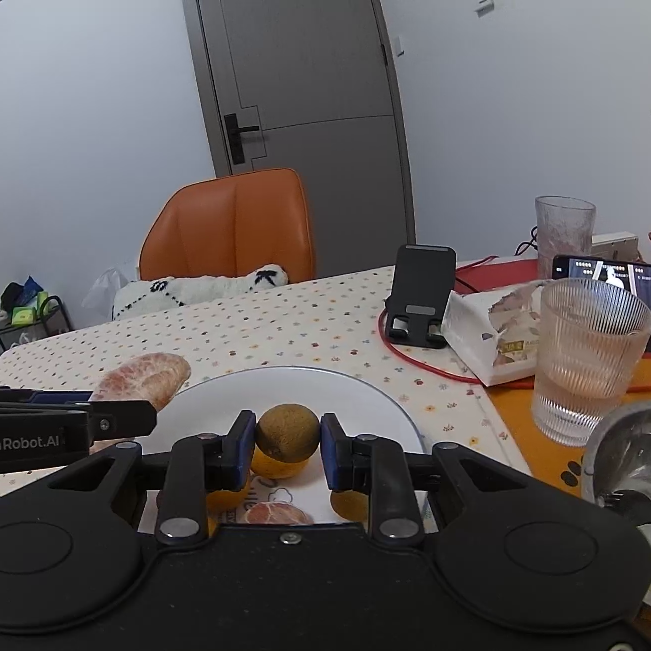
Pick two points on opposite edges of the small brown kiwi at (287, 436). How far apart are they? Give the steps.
True size: about 2.1 cm
Opposite edges: (287, 403), (287, 462)
Size in pixels = 462 - 403 = 59 px
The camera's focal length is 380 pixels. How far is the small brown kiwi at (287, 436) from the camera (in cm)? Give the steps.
Distance from the camera = focal length * true size / size in pixels = 380 * 2.1 / 59 = 13.5 cm
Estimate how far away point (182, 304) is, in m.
0.79
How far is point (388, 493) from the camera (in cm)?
7.0
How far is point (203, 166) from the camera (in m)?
1.56
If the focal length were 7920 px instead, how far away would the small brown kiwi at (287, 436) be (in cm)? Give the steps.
Distance from the camera = focal length * true size / size in pixels = 7920 * 2.1 / 59 = 281.9 cm
